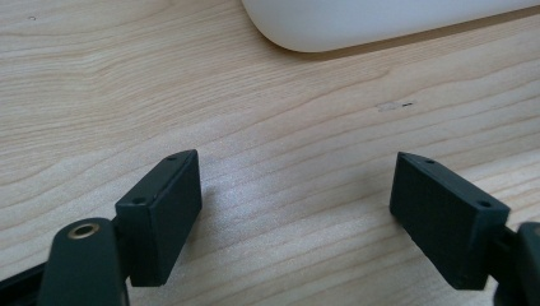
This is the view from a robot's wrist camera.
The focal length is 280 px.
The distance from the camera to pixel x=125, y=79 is 13.5 cm.
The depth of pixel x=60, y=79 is 13.5 cm.
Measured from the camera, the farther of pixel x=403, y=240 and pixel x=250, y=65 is pixel x=250, y=65.
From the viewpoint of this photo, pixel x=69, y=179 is 11.0 cm away.
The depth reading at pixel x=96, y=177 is 11.0 cm.
